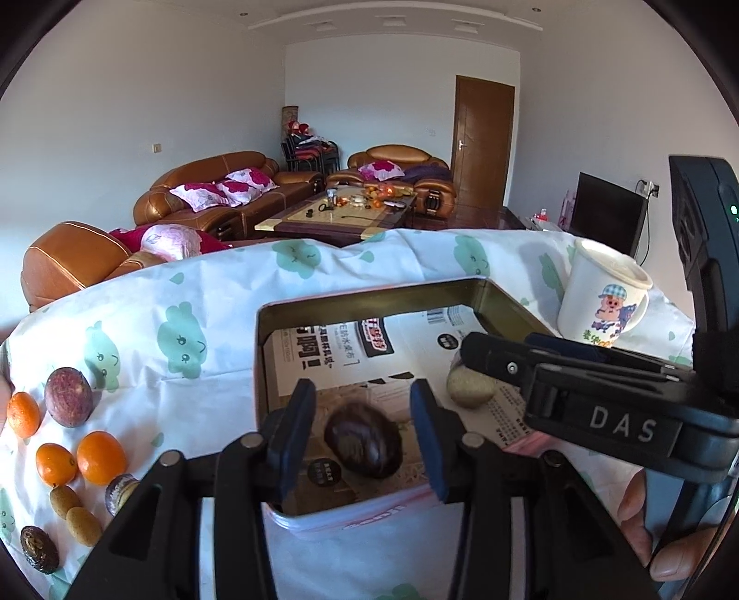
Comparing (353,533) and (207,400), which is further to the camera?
(207,400)

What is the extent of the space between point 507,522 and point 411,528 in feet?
0.33

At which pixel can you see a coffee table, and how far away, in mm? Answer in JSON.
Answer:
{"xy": [342, 213], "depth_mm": 1667}

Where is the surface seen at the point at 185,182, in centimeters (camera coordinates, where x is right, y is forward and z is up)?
(-156.3, 195.2, 119.0)

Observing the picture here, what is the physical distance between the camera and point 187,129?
2.00 m

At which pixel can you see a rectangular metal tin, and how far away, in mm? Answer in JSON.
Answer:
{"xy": [370, 296], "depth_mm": 218}

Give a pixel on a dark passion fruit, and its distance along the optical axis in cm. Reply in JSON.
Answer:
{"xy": [363, 439], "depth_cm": 11.8}

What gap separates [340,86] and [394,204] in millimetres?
2999

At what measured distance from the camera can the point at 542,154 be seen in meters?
2.50

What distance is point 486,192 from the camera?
3.74 metres

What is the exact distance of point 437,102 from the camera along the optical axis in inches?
122.57

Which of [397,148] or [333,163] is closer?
[397,148]

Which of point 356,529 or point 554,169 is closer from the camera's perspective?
point 356,529

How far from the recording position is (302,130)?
11.248 feet

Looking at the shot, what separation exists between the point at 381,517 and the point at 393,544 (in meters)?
0.03

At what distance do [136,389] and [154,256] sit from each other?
967 mm

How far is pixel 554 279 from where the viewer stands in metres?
0.28

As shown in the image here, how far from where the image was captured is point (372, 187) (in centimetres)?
200.6

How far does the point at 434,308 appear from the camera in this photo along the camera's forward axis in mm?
248

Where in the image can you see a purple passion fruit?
(68, 396)

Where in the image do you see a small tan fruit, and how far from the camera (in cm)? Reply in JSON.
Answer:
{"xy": [470, 387], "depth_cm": 17.1}

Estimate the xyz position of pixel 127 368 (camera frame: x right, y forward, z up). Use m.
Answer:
(-0.203, 0.180, -0.046)
